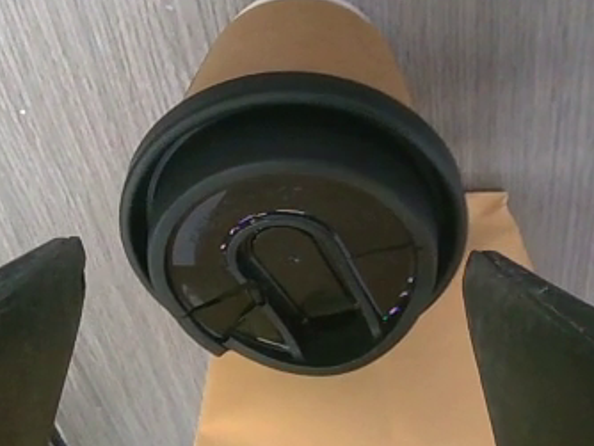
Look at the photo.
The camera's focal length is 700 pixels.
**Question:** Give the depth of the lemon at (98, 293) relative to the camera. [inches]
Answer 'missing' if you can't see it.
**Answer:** missing

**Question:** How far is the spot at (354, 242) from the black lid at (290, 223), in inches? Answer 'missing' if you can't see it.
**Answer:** 0.6 inches

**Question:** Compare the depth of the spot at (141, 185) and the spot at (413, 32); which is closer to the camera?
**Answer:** the spot at (141, 185)

